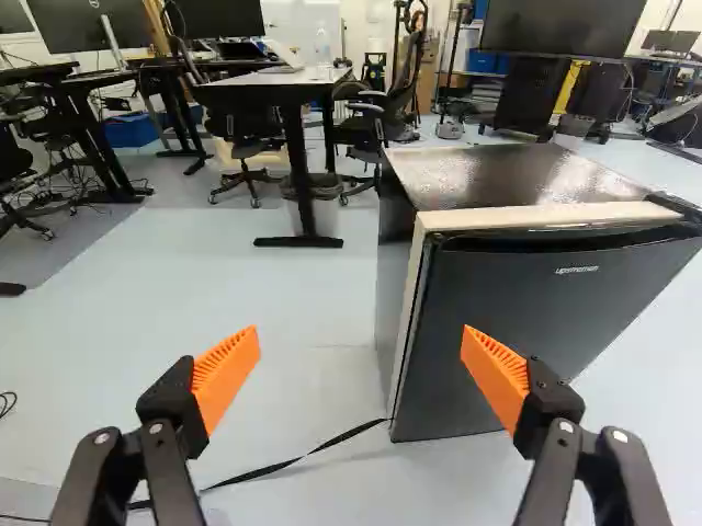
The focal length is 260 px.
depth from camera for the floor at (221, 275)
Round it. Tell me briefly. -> It's roughly 145 centimetres from the lens.
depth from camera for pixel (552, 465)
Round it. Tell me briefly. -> It's roughly 9 centimetres from the lens.
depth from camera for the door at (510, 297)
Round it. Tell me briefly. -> It's roughly 42 centimetres from the lens.
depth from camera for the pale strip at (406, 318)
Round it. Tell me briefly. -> It's roughly 52 centimetres from the lens.
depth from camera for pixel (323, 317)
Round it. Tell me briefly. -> It's roughly 122 centimetres from the lens.
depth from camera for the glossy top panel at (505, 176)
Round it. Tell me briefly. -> It's roughly 51 centimetres from the lens.
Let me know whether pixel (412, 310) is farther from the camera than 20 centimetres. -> Yes.
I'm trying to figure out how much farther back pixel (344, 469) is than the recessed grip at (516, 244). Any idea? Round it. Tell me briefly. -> 42 centimetres more distance.
